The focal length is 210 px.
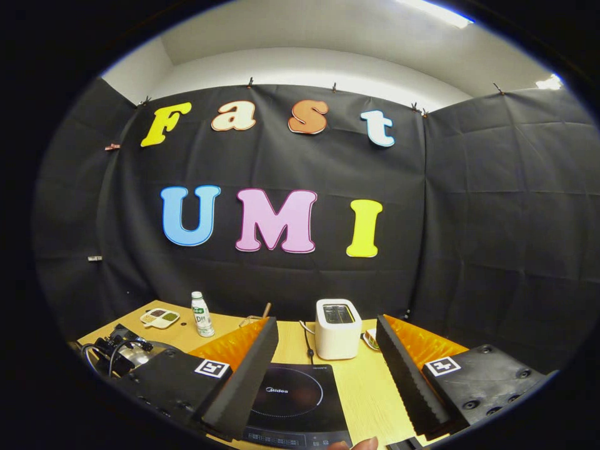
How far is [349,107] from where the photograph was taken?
1.059 meters

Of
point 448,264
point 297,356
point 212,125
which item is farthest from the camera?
point 212,125

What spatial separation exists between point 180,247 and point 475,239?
1461mm

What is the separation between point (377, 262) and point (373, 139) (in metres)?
0.809

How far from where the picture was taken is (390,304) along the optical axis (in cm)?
97.3

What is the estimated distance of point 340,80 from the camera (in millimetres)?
1147

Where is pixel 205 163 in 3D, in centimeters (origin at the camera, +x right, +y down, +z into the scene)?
(-50.5, -36.2, 92.5)

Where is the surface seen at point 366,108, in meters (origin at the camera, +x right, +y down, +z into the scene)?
(0.408, -0.884, 1.067)

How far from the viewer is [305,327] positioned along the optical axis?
71.1 cm

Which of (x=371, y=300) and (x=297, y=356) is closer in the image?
(x=297, y=356)

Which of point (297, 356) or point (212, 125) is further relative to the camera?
point (212, 125)

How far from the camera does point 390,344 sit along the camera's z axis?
0.315 feet

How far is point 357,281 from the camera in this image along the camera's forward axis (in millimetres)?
975

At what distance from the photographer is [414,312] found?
0.932 metres

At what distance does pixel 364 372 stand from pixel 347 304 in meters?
0.279

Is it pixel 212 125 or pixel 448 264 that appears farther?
pixel 212 125

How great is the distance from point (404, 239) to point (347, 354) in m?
0.775

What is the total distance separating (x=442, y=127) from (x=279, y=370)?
1.624m

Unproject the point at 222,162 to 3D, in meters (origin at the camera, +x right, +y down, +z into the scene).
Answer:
(-0.412, -0.366, 0.944)

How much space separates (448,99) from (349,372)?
2.401 meters

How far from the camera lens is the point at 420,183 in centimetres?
102.4

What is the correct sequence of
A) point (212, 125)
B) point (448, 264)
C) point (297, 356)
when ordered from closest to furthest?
point (297, 356), point (448, 264), point (212, 125)

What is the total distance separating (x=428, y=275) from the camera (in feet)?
3.013
